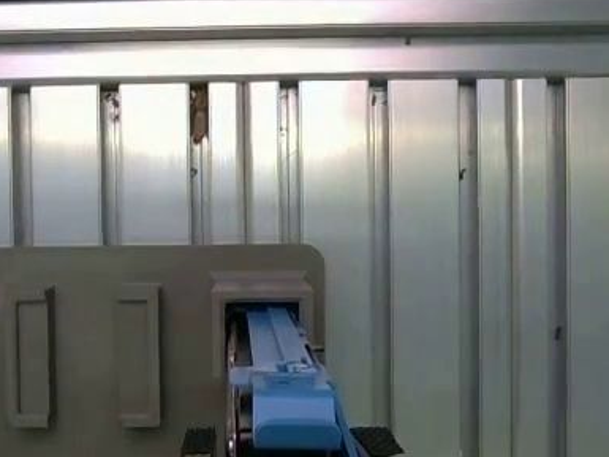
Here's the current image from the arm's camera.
How long would a straight line from the fixture plate located at column 76, row 358 to pixel column 576, row 434 be? Report lengths in mm. No need to be exact. approximately 226 millimetres
